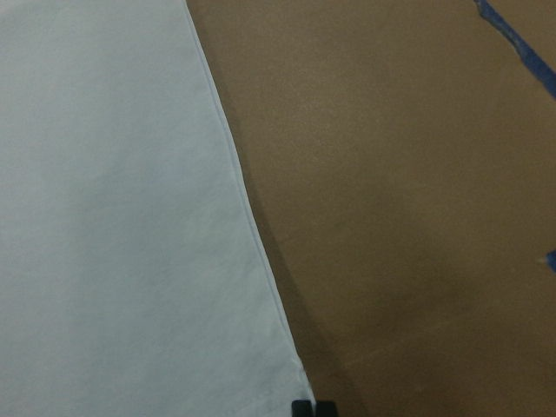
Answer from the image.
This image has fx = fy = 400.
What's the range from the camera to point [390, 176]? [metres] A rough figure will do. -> Point [390, 176] sits about 0.20 metres away.
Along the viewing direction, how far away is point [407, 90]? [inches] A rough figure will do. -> The depth is 9 inches.
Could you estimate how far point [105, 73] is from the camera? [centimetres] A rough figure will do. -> Point [105, 73] sits about 26 centimetres away.
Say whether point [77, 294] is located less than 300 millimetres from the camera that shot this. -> Yes
